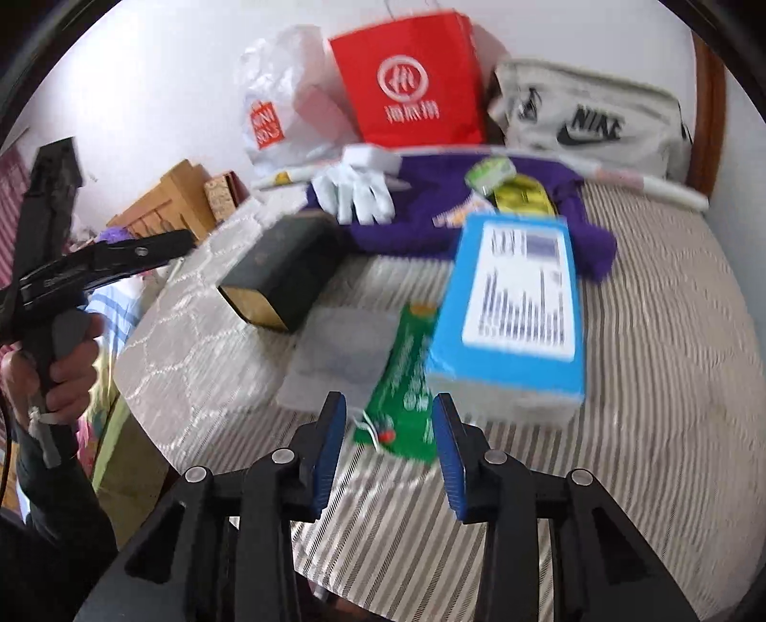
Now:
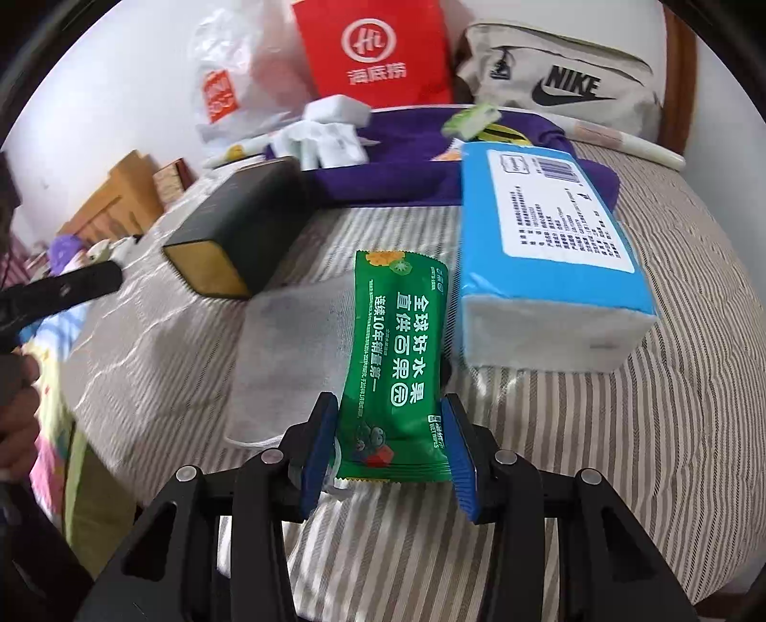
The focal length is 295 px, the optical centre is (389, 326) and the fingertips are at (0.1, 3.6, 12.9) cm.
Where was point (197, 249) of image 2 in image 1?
[245, 293]
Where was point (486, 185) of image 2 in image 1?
[470, 266]
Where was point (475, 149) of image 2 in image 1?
[474, 222]
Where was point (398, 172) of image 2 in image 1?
[413, 233]
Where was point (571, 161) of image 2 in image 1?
[562, 233]
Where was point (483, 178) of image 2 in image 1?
[470, 257]
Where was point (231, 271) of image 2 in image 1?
[275, 314]
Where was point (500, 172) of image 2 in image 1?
[487, 253]
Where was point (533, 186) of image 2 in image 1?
[510, 269]
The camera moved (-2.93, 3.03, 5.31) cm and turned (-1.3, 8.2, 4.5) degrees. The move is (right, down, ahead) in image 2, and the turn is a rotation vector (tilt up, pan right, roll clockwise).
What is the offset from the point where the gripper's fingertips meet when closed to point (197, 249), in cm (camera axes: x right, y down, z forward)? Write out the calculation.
Same point in image 1: (245, 293)
Lens distortion: too large to triangulate
Depth by eye ≈ 16.8 cm
Right of the camera ≈ -13.4 cm
Down from the camera ≈ -5.3 cm
From the fingertips = (right, down, depth) - fingertips = (-13.4, -5.3, 16.8) - (0.1, 3.6, 12.9) = (-13.5, -8.9, 3.9) cm
Would closing now pinch that exact spot? no
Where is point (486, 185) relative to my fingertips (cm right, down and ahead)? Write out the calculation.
Same point in image 1: (470, 266)
Lens distortion: too large to triangulate
Depth by eye ≈ 14.2 cm
Right of the camera ≈ 5.3 cm
Down from the camera ≈ -7.7 cm
From the fingertips = (right, down, depth) - fingertips = (5.3, -7.7, 14.2) - (0.1, 3.6, 12.9) = (5.2, -11.3, 1.3) cm
Would closing now pinch that exact spot? no
